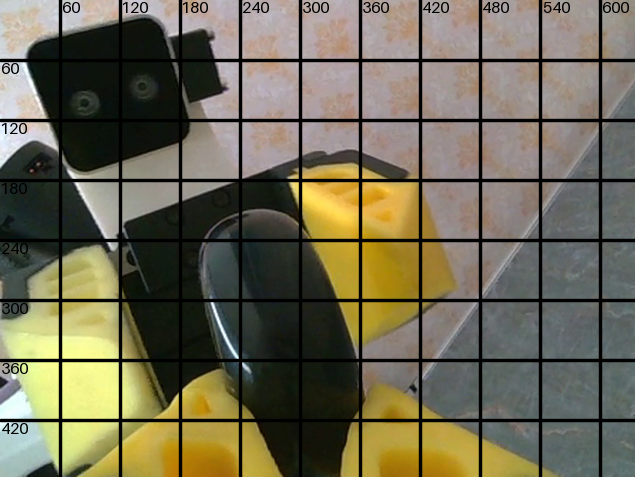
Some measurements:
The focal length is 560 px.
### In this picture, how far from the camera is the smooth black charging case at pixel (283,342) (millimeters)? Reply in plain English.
The smooth black charging case at pixel (283,342) sits about 81 mm away.

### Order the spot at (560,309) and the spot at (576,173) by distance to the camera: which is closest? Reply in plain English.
the spot at (560,309)

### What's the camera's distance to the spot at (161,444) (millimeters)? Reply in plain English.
73 mm.

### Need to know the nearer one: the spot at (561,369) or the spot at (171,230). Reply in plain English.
The spot at (171,230), I think.

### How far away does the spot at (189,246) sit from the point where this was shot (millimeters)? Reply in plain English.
The spot at (189,246) sits about 175 mm away.

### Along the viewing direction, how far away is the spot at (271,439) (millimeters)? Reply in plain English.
Approximately 75 mm.

